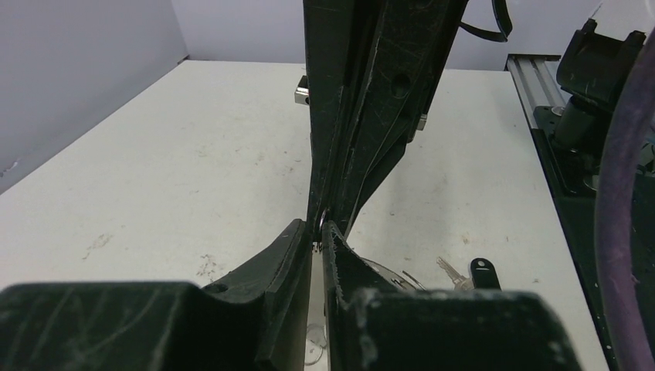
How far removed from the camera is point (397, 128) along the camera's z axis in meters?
0.154

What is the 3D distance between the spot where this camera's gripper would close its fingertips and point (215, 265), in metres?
0.231

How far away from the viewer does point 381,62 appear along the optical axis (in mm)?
132

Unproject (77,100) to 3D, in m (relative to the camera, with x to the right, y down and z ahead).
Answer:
(-0.445, -0.161, 0.593)

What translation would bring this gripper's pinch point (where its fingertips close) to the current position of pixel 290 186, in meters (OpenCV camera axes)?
(-0.039, -0.021, 0.276)

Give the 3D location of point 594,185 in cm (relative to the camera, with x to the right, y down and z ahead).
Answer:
(30.9, -0.4, 37.9)

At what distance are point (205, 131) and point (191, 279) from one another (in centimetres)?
28.5

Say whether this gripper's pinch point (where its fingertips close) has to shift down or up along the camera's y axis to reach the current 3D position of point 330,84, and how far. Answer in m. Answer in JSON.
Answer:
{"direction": "up", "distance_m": 0.060}

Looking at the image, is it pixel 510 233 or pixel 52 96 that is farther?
pixel 52 96

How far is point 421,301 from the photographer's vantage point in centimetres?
3.2

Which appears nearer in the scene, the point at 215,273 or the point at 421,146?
the point at 215,273

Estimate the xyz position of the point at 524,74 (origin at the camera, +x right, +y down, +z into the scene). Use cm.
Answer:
(36.7, -21.2, 61.0)

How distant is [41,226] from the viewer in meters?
0.404

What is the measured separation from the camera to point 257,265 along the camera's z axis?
92 millimetres

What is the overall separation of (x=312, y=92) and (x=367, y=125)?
27mm

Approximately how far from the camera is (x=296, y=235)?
120 mm

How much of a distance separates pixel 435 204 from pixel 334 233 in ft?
0.950

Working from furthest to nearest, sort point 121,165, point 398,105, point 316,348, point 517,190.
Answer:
point 121,165 > point 517,190 > point 316,348 > point 398,105

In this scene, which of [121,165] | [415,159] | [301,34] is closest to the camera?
[415,159]

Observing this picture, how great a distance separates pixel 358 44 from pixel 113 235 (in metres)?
0.379

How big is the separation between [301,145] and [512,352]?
47.0cm

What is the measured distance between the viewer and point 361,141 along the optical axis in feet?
0.467

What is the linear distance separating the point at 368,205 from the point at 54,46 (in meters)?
0.575

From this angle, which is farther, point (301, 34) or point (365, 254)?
point (301, 34)

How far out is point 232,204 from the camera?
0.409 meters

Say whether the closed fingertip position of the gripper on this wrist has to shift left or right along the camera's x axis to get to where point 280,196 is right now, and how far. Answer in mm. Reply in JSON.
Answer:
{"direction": "left", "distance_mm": 50}

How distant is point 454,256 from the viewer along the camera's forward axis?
1.084 ft
